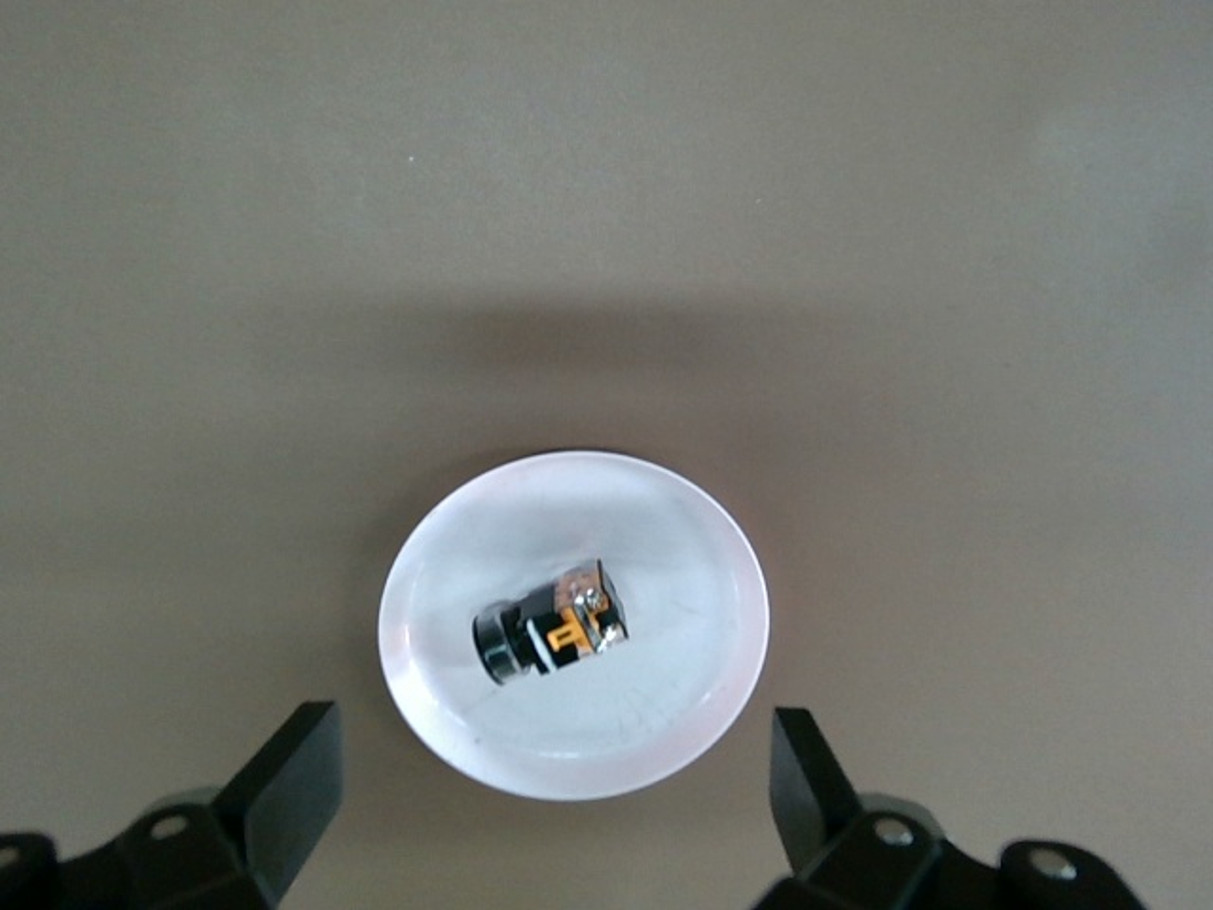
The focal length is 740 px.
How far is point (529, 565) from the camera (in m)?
0.35
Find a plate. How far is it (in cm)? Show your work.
Position in the image: (620, 719)
Opposite edges: (380, 625), (768, 625)
Span in pixels = 768 - 380 = 388 px
Real span: about 18.4 cm
Depth = focal length * real span / span in pixels = 740 * 18.4 / 388 = 35.1 cm
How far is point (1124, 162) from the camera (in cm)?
32.7
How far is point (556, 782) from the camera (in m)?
0.38
